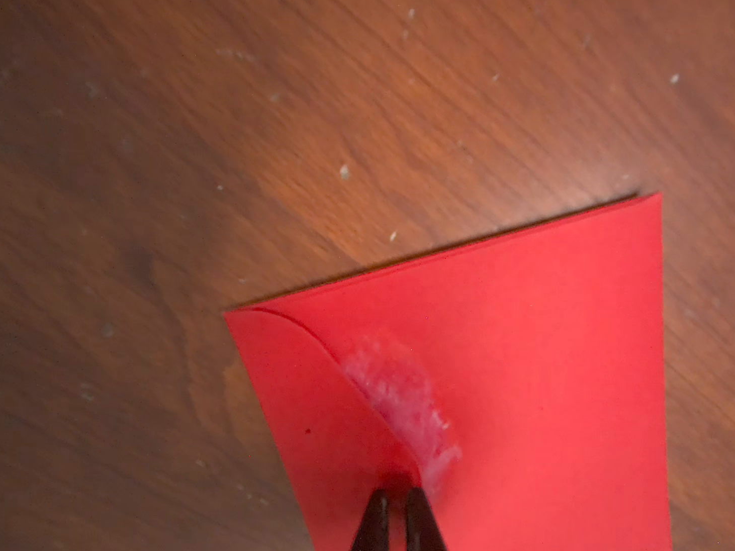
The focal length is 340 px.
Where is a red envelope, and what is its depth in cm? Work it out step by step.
Location: (465, 372)
Edge pixels: (290, 479), (663, 374)
Apparent size = √((663 - 290)² + (479 - 374)²) = 387 px
Real size ≈ 10.9 cm
Depth = focal length · real size / apparent size = 340 · 10.9 / 387 = 9.6 cm
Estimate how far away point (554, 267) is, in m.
0.088
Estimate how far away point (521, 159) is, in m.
0.083
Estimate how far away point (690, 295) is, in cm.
9.4
